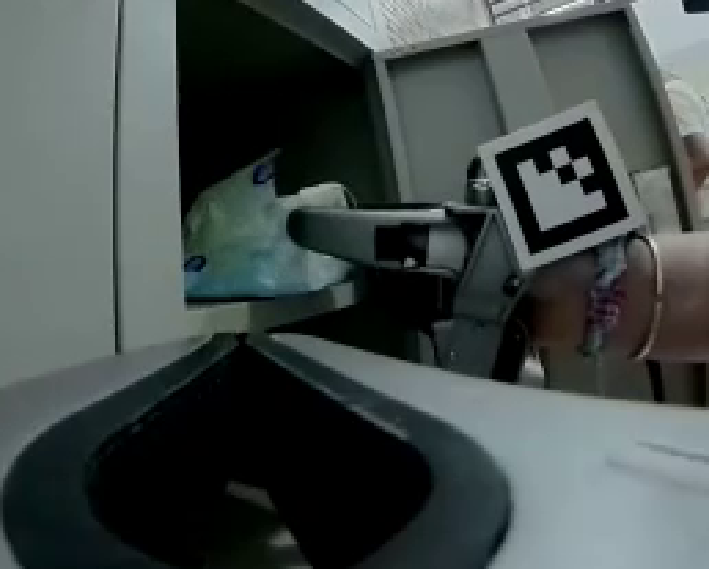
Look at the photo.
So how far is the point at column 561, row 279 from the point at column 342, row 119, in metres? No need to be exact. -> ~0.25 m
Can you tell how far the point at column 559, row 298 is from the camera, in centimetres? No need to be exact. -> ~23 cm
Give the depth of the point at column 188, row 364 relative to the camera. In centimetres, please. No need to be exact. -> ~10 cm
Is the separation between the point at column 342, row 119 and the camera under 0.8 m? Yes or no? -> yes
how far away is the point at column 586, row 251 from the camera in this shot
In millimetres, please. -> ~212 mm
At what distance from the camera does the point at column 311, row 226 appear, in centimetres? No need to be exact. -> ~26 cm
